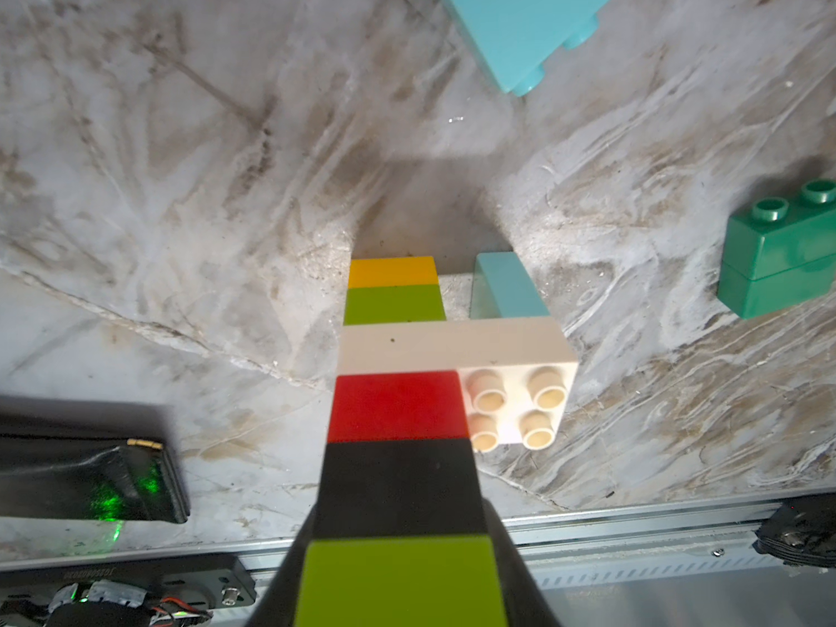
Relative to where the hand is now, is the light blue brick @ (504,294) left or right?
Right, no doubt.
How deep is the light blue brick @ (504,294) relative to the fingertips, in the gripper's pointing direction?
It's 2.0 in.
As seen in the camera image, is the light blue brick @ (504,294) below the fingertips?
No.
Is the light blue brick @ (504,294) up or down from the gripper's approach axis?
Move the gripper up.
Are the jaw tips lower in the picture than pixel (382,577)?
No.
